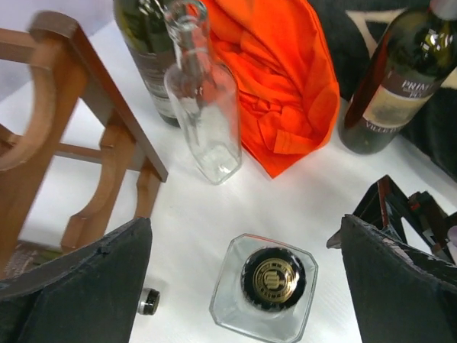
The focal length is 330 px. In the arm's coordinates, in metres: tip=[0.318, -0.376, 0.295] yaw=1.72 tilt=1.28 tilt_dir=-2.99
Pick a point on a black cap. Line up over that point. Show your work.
Black cap: at (274, 279)
Going straight down, the gripper lands at: (250, 285)
Gap right in the picture ≈ 0.013 m
Gap up in the picture ≈ -0.024 m
Picture right, in the arm's axes = (cos(yaw), sin(yaw)) = (cos(1.72), sin(1.72)) = (-0.149, 0.989)
Picture up, in the arm's axes = (-sin(yaw), cos(yaw)) = (-0.989, -0.149)
Move = gap right · picture right + gap up · picture up = 0.013 · (-0.149, 0.989) + (-0.024) · (-0.989, -0.149) = (0.022, 0.016) m
New position = tip + move = (0.318, -0.376) + (0.022, 0.016) = (0.340, -0.360) m
Length of the move = √(0.022² + 0.016²) = 0.027 m
Already lined up (within 0.02 m)? 0.027 ≥ 0.02, so no
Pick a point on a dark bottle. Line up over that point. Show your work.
Dark bottle: at (413, 62)
Going straight down, the gripper lands at: (250, 285)
Gap right in the picture ≈ 0.154 m
Gap up in the picture ≈ 0.176 m
Picture right, in the arm's axes = (cos(yaw), sin(yaw)) = (cos(1.72), sin(1.72)) = (-0.149, 0.989)
Picture up, in the arm's axes = (-sin(yaw), cos(yaw)) = (-0.989, -0.149)
Move = gap right · picture right + gap up · picture up = 0.154 · (-0.149, 0.989) + 0.176 · (-0.989, -0.149) = (-0.197, 0.126) m
New position = tip + move = (0.318, -0.376) + (-0.197, 0.126) = (0.121, -0.250) m
Length of the move = √((-0.197)² + 0.126²) = 0.234 m
Already lined up (within 0.02 m)? 0.234 ≥ 0.02, so no
